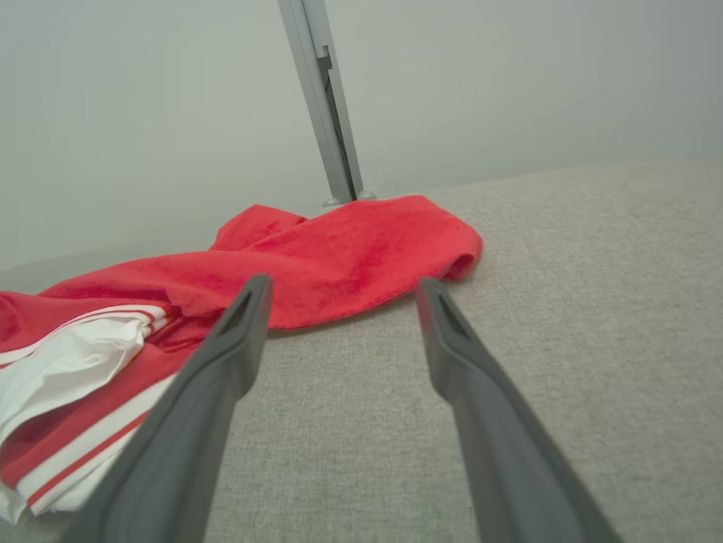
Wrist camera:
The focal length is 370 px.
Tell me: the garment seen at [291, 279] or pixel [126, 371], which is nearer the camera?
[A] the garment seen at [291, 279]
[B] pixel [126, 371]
[B] pixel [126, 371]
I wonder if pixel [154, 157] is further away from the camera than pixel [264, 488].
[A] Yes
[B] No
[A] Yes
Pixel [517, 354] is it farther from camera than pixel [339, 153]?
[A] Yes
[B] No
[B] No
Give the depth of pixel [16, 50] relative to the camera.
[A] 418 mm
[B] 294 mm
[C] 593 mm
[C] 593 mm
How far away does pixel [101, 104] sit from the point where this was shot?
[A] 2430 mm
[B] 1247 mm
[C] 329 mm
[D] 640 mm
[D] 640 mm
